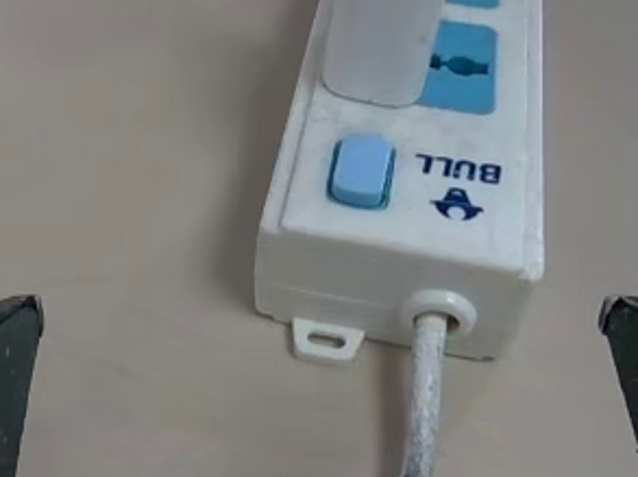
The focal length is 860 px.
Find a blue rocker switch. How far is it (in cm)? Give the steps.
Pixel: (360, 173)
Opposite edges: (332, 172), (390, 172)
Size in the image = 390 - 332 = 58 px
Real size: about 1.2 cm
Distance = focal length * real size / size in the image = 860 * 1.2 / 58 = 17.8 cm
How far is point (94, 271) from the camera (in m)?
0.20
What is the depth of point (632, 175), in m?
0.23
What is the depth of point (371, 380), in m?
0.19
